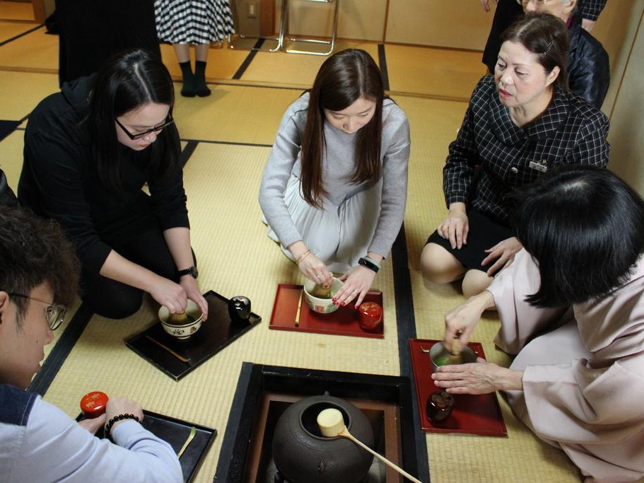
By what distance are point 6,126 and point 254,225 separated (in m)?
1.84

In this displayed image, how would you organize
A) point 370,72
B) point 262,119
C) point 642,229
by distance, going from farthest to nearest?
1. point 262,119
2. point 370,72
3. point 642,229

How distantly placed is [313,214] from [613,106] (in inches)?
75.8

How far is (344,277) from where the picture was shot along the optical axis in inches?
77.3

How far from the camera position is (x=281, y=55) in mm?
4800

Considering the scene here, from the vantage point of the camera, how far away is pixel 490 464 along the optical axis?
149cm

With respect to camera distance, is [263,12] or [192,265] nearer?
[192,265]

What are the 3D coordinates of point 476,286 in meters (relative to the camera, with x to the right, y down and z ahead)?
(0.59, 0.17, 2.00)

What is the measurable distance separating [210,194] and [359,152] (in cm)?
104

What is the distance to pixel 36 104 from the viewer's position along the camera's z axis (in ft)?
11.2

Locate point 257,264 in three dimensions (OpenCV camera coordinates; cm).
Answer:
(-27, 10, 220)

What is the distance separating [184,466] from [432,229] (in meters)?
1.58

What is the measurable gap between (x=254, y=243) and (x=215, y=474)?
1113mm

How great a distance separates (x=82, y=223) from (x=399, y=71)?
11.8 ft

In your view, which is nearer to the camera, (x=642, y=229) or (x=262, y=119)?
(x=642, y=229)

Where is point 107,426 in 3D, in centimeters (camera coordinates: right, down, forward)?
(-51, 44, 122)

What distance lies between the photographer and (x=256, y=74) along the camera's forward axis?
4.28 meters

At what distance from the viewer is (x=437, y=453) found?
1.50 metres

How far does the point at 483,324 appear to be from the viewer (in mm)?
1992

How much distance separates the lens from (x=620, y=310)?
1293mm

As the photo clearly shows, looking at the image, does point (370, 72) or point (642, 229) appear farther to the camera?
point (370, 72)

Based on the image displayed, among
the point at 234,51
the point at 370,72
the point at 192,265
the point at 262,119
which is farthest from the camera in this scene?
the point at 234,51

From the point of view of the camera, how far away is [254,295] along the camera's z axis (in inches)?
79.9
